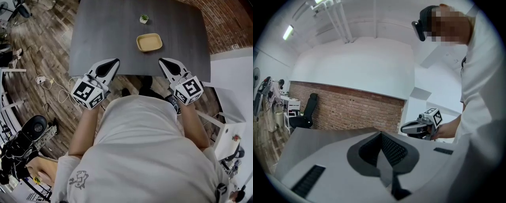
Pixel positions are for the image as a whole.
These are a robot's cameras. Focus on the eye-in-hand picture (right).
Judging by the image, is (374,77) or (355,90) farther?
(355,90)

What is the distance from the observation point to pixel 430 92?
0.897 m

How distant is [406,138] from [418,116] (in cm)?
117.9

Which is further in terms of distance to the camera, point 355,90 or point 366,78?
point 355,90

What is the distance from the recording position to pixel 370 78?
1096 millimetres

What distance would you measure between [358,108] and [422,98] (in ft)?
4.272

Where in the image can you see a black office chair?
[307, 112]

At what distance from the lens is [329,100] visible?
1178mm

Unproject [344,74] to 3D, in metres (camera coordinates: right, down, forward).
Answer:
(-0.750, -0.582, 1.092)

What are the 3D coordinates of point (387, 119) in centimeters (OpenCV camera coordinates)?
(17.4, 35.6, 118.8)

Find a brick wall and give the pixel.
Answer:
(352, 111)

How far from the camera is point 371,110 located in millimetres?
1194

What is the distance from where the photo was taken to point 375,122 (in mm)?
1175

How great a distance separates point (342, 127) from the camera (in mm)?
1139

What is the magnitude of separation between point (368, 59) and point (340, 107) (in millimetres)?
1208

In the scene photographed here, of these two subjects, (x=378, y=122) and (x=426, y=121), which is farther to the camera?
(x=378, y=122)

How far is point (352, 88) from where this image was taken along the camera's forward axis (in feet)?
3.541

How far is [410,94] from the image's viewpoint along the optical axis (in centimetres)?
102.5

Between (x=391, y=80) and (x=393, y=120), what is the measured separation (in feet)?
2.644
